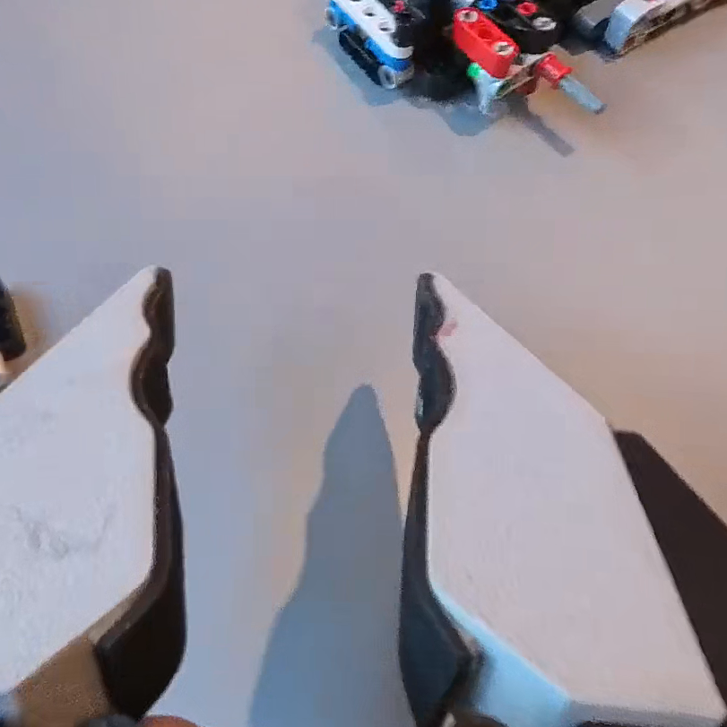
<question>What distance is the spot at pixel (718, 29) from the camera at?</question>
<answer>0.255 m</answer>
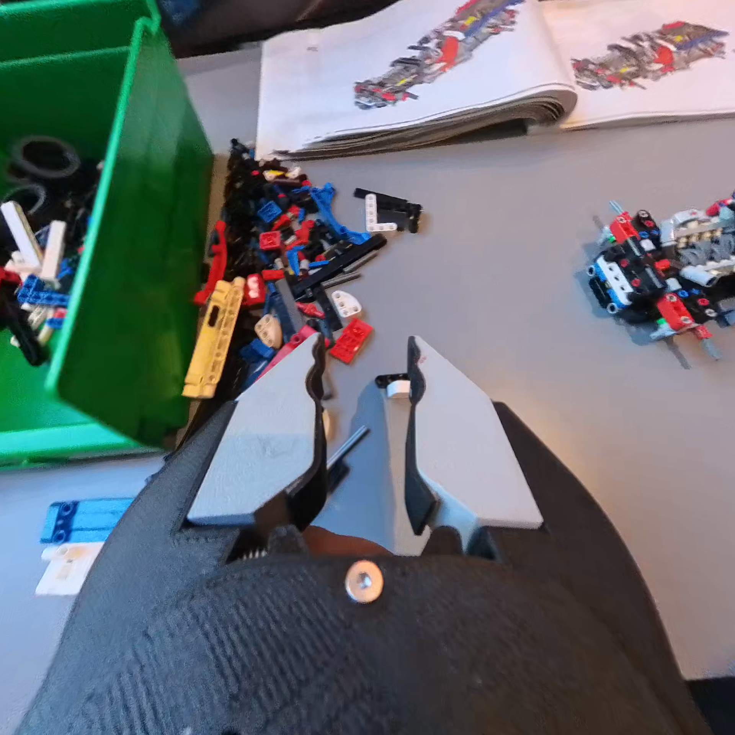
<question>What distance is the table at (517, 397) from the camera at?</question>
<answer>0.206 m</answer>
